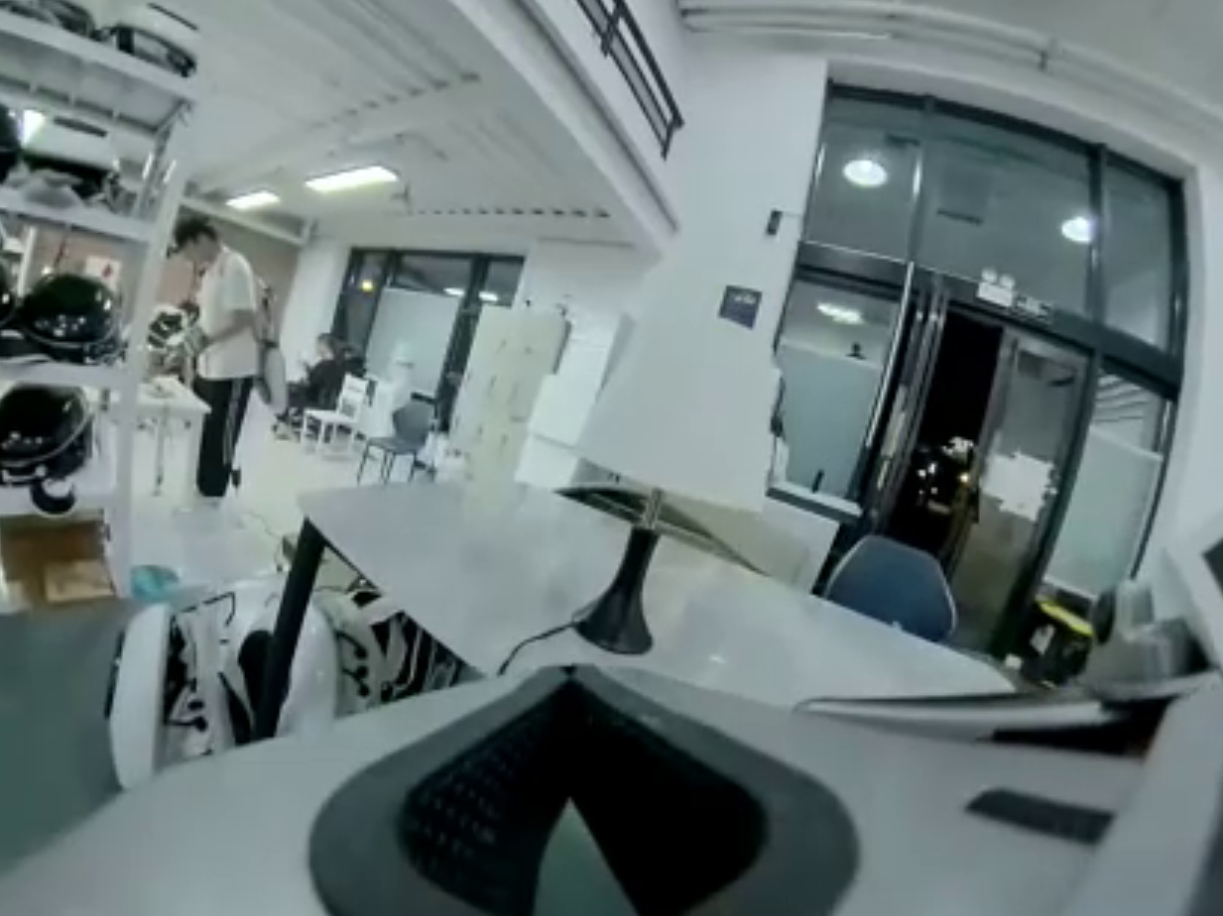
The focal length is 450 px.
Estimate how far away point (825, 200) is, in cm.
321.0
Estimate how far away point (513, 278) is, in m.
4.47
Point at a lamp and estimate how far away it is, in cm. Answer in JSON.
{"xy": [682, 402], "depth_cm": 40.0}
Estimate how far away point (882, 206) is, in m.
2.99
